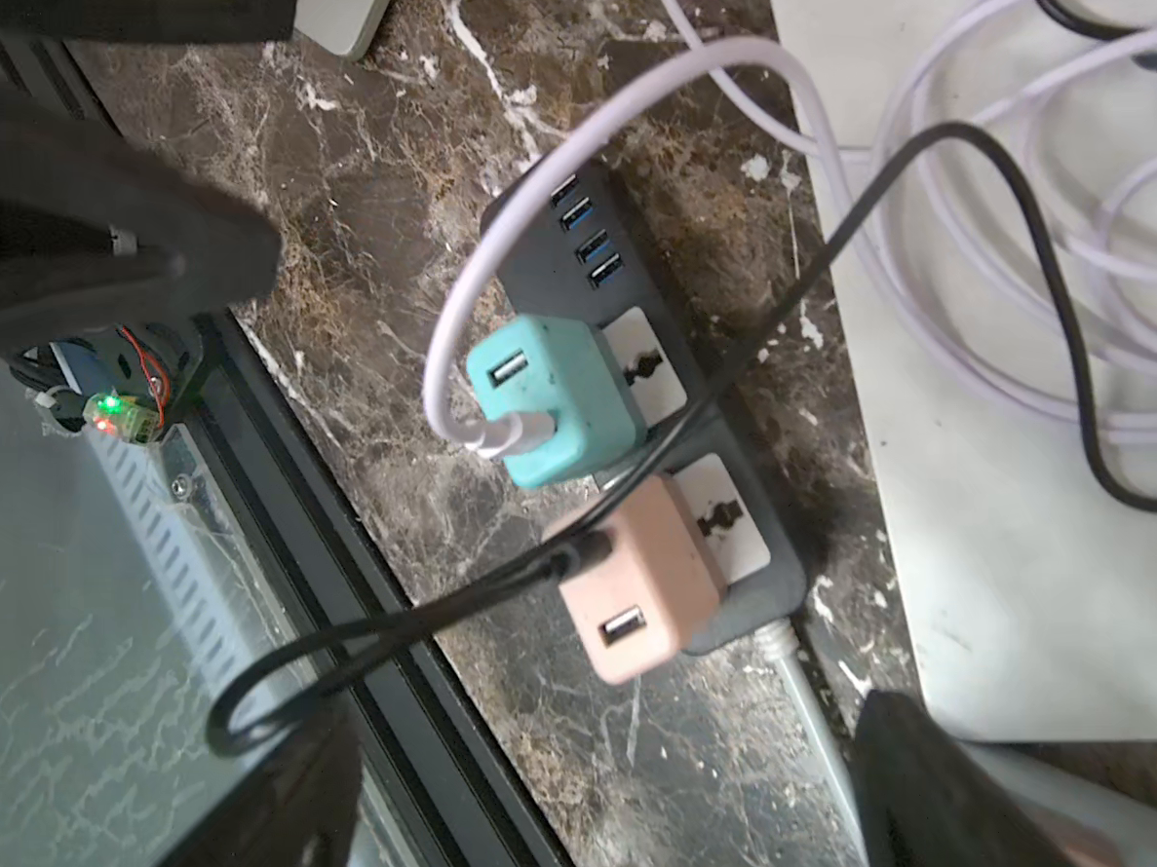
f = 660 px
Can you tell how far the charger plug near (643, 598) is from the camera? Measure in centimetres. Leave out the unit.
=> 15.9
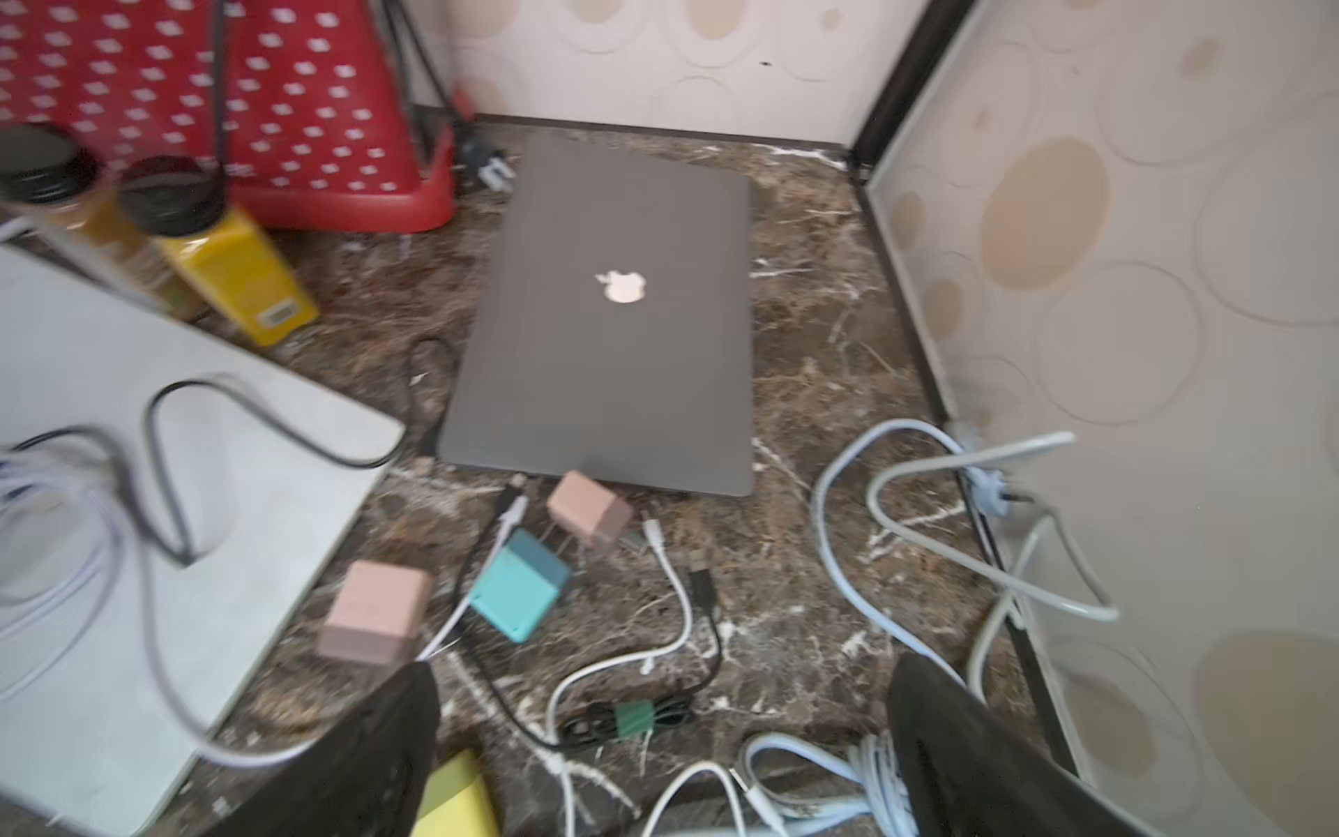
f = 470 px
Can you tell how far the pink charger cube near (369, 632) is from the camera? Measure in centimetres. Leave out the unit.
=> 24.4
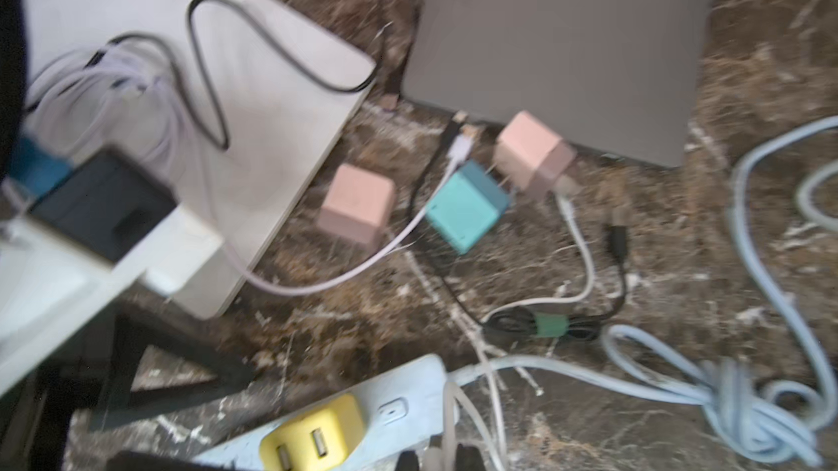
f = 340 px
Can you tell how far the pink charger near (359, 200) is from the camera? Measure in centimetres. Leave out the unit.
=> 22.4
